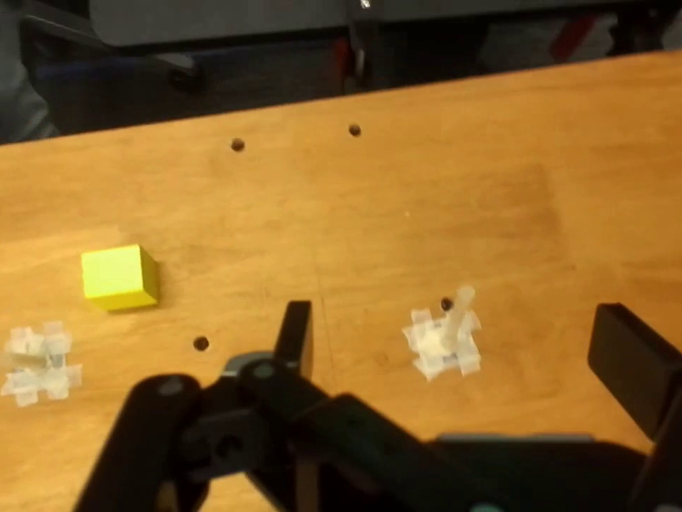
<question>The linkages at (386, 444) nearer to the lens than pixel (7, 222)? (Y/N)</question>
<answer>Y</answer>
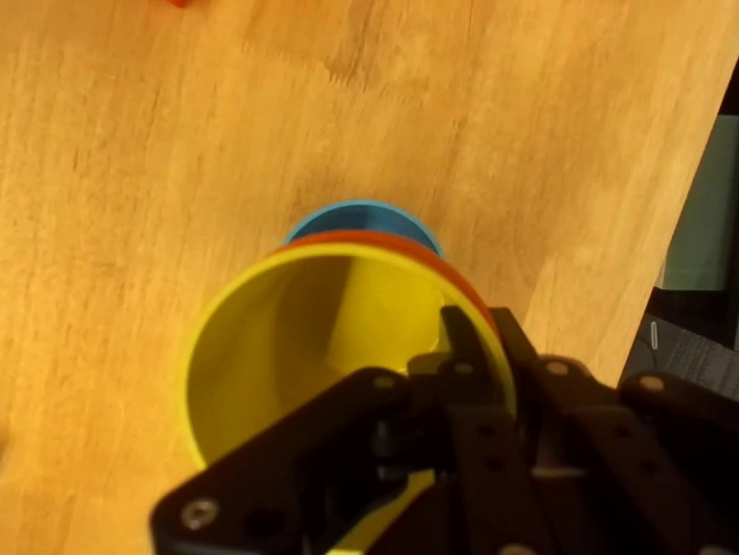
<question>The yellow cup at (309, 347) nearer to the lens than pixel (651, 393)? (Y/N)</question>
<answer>N</answer>
